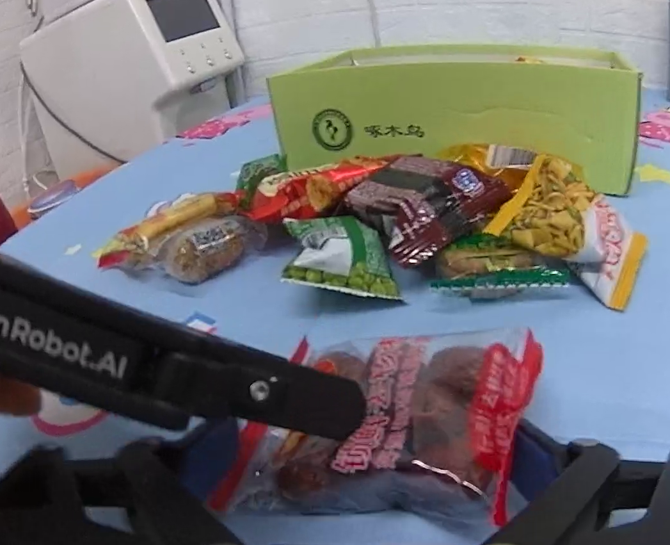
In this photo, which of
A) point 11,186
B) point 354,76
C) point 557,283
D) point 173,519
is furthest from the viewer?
point 11,186

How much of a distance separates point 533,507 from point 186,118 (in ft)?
2.964

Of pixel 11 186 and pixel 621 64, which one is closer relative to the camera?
pixel 621 64

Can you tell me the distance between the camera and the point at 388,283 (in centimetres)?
22.7

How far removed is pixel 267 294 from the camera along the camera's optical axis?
0.255 meters

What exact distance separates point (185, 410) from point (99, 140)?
3.115 feet

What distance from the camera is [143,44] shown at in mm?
703

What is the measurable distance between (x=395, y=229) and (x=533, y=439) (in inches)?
5.49

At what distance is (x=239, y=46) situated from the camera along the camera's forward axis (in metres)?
0.879

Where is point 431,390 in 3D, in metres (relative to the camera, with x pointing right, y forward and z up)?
(0.025, 0.120, -0.031)

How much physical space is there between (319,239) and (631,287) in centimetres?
15.6

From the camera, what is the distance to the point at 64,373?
7.2 centimetres

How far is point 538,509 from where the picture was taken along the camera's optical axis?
6.3 cm

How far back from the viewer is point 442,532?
0.114 meters

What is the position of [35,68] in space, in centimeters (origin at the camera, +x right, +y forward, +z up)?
(-66.6, 82.9, 45.7)

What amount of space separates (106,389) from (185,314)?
0.589 ft

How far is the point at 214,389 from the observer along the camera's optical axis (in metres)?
0.092

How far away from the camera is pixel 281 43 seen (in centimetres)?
86.6

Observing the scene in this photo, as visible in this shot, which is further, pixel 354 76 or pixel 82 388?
pixel 354 76

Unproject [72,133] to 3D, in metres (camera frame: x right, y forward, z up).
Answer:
(-0.568, 0.886, 0.305)

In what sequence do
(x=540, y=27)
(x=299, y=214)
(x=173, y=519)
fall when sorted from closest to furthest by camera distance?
(x=173, y=519), (x=299, y=214), (x=540, y=27)

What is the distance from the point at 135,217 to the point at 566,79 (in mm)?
360

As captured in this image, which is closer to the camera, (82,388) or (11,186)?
(82,388)
